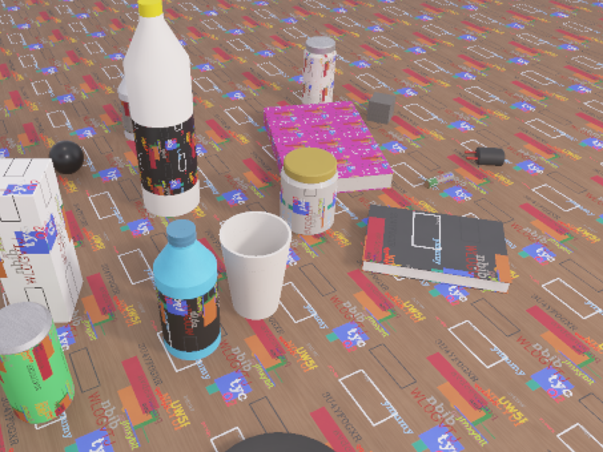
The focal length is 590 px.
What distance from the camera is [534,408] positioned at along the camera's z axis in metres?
0.653

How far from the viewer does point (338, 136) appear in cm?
101.6

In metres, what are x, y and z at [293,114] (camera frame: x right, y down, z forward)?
(-0.015, -0.204, 1.069)

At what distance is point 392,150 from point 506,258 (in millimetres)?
312

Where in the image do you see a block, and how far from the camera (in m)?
[381,108], 1.095 m

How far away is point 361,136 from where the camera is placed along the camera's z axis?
1.018m

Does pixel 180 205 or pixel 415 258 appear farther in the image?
pixel 180 205

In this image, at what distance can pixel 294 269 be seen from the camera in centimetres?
79.7

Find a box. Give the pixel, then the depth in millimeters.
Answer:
(28, 234), 610 millimeters

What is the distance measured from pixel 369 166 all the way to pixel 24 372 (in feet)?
1.964

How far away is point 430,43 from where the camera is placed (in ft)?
4.663

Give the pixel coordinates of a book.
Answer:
(332, 136)

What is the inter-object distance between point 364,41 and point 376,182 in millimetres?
608

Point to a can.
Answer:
(29,360)

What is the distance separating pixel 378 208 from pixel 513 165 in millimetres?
286

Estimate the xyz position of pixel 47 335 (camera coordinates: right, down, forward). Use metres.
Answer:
(-0.242, 0.105, 0.540)

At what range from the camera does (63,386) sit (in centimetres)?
58.8

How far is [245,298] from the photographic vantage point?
0.696m

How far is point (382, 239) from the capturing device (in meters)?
0.823
